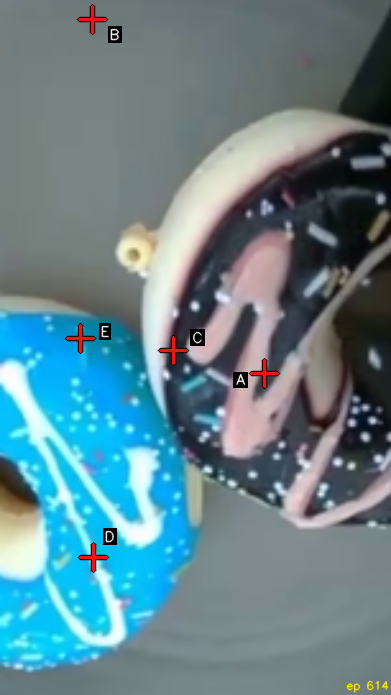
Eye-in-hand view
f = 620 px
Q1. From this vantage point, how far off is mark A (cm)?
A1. 8.9

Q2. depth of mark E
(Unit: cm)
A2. 11.8

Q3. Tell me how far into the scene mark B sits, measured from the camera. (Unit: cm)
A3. 11.8

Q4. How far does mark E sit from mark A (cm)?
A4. 4.3

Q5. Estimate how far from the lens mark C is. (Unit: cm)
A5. 9.1

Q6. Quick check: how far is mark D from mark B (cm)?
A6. 10.5

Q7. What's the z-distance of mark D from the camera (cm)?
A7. 12.3

